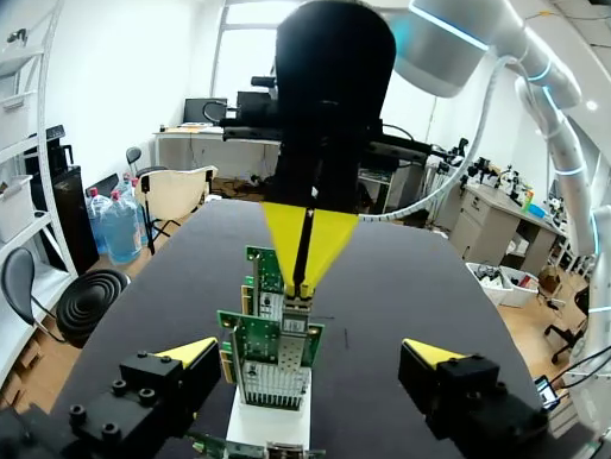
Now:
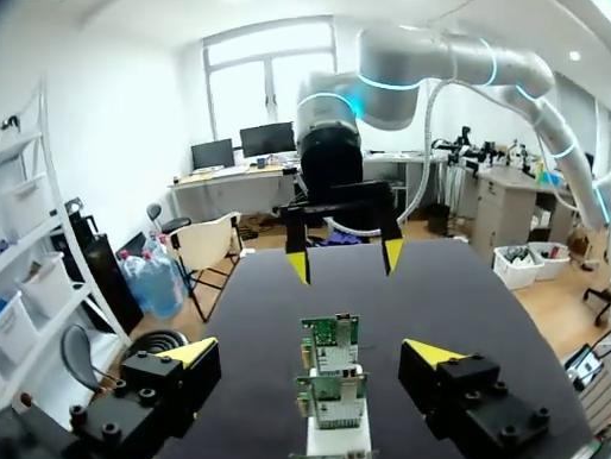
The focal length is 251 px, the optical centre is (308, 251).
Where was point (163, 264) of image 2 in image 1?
[129, 208]
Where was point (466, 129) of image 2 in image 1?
[464, 141]
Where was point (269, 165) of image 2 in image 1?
hidden
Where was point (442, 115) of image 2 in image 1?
[443, 125]
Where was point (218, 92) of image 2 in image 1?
[226, 51]
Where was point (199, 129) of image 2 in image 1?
[198, 83]
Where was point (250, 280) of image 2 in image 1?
[210, 225]
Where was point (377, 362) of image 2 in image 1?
[331, 335]
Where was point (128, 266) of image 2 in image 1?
[95, 205]
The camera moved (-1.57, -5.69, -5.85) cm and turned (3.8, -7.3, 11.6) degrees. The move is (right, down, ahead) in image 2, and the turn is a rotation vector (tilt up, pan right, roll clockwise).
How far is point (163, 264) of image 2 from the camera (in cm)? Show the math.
Same point in image 1: (129, 208)
Lens distortion: too large to triangulate
Depth ~ 154.0 cm
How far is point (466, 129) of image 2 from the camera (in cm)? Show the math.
Same point in image 1: (464, 141)
Lens distortion: too large to triangulate
Depth ~ 169.3 cm
